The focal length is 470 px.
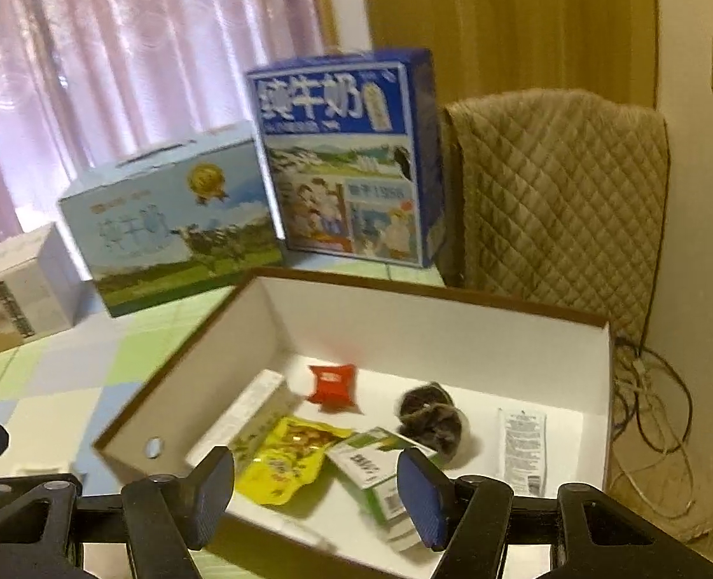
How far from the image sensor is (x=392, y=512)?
28.1 centimetres

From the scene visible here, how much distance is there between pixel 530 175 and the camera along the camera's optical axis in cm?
67.2

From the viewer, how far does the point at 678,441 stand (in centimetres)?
68.7

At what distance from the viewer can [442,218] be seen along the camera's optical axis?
2.134 ft

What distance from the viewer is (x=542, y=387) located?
1.339 feet

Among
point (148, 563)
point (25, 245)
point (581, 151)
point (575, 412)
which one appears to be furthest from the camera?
point (581, 151)

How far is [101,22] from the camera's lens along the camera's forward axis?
114.8 centimetres

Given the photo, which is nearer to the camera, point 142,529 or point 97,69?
point 142,529

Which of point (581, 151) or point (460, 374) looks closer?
point (460, 374)

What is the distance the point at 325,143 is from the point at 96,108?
113.5cm

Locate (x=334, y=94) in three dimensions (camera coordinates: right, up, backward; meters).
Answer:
(-0.023, 0.234, -0.536)

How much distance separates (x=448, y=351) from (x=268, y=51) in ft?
3.958

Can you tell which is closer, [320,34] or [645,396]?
[645,396]

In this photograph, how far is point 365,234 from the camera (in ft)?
2.099

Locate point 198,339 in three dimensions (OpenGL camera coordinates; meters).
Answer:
(-0.138, -0.042, -0.400)

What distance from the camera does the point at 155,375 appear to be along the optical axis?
1.169 ft

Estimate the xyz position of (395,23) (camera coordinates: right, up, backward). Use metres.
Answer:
(0.060, 0.370, -0.587)

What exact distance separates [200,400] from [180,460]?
5.8cm

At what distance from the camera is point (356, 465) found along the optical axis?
323mm

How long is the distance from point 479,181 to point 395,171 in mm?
169

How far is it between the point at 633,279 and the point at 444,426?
615 mm

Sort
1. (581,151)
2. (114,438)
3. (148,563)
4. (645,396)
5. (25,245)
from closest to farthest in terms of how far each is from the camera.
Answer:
1. (148,563)
2. (114,438)
3. (25,245)
4. (581,151)
5. (645,396)

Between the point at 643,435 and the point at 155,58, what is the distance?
5.249ft
